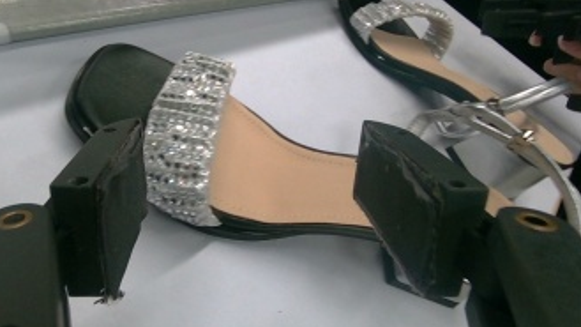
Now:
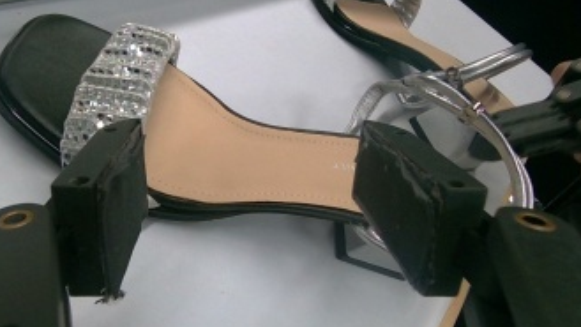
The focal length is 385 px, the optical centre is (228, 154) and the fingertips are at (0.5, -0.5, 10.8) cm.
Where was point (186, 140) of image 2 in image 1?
[243, 163]
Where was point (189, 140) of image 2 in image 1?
[248, 163]
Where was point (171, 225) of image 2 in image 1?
[230, 244]
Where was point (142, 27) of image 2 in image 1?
[203, 56]
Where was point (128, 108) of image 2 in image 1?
[199, 131]
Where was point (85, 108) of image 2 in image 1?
[159, 130]
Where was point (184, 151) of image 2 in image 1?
[244, 172]
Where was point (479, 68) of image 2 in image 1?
[518, 100]
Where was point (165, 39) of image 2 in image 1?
[225, 67]
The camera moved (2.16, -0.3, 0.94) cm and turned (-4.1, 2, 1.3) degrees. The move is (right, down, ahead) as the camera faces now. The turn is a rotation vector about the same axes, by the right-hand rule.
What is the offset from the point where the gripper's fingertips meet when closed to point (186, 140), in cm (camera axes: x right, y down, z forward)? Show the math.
Same point in image 1: (243, 163)
Lens distortion: small
Corrected for the turn = (243, 163) rotated by (4.1, -2, -1.3) degrees = (229, 135)
Shift in x = 229 - 186 = 43 px
Pixels from centre = 229 - 228 = 1 px
Depth = (focal length * move right - pixels from centre * move ahead) / shift = (385 * 2.16 - 1 * 0.94) / 43 = (831.6 - 0.94) / 43 = 830.66 / 43 = 19.3 cm
Right of the camera = (x - centre x) * depth / focal length = (186 - 228) * 19.3 / 385 = -2.1 cm
Down from the camera = (y - centre y) * depth / focal length = (140 - 154) * 19.3 / 385 = -0.7 cm
From the fingertips = (right, down, depth) - fingertips = (-2.1, -0.7, 19.3) - (0.5, -0.5, 10.8) = (-2.6, -0.2, 8.5) cm
If I closed now, would that point be between the fingertips? no
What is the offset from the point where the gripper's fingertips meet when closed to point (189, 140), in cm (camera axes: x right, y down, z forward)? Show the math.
Same point in image 1: (248, 163)
Lens distortion: small
Corrected for the turn = (248, 163) rotated by (4.1, -2, -1.3) degrees = (234, 135)
Shift in x = 234 - 189 = 45 px
Pixels from centre = 234 - 228 = 6 px
Depth = (focal length * move right - pixels from centre * move ahead) / shift = (385 * 2.16 - 6 * 0.94) / 45 = (831.6 - 5.64) / 45 = 825.96 / 45 = 18.4 cm
Right of the camera = (x - centre x) * depth / focal length = (189 - 228) * 18.4 / 385 = -1.9 cm
Down from the camera = (y - centre y) * depth / focal length = (140 - 154) * 18.4 / 385 = -0.7 cm
From the fingertips = (right, down, depth) - fingertips = (-1.9, -0.7, 18.4) - (0.5, -0.5, 10.8) = (-2.4, -0.2, 7.6) cm
If I closed now, would that point be between the fingertips? no
